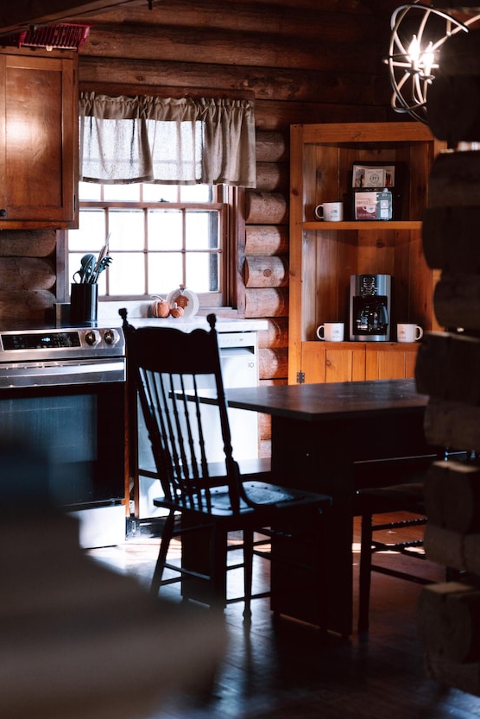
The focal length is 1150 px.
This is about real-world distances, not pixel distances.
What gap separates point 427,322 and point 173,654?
316 cm

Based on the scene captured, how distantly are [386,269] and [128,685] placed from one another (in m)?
3.77

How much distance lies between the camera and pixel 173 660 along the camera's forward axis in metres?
4.00

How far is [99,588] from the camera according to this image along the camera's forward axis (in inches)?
195

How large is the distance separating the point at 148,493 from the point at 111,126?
6.26 feet

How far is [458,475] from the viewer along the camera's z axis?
2.61 metres

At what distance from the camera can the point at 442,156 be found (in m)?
2.70

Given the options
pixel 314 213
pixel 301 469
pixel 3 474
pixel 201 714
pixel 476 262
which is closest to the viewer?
pixel 476 262

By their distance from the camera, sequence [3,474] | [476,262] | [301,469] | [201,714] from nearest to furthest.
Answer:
[476,262], [201,714], [301,469], [3,474]

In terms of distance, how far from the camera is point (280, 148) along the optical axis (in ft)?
22.0

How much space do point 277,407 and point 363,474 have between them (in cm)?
80

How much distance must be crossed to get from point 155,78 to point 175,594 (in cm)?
287

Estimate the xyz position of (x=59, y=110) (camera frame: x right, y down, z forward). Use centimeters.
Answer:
(-87, -119, 554)

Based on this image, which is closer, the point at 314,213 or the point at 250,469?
the point at 250,469

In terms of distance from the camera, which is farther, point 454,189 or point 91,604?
point 91,604

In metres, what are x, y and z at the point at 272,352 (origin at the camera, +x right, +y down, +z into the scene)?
(0.19, -0.04, 6.77)

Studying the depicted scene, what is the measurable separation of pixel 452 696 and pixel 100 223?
137 inches

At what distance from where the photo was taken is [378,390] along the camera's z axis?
4567 millimetres

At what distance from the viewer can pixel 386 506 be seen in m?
4.16

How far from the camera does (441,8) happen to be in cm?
272

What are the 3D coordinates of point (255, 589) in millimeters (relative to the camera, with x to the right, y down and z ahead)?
(64, 974, 4863)

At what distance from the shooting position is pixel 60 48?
5.53 metres

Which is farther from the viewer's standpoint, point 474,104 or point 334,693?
point 334,693
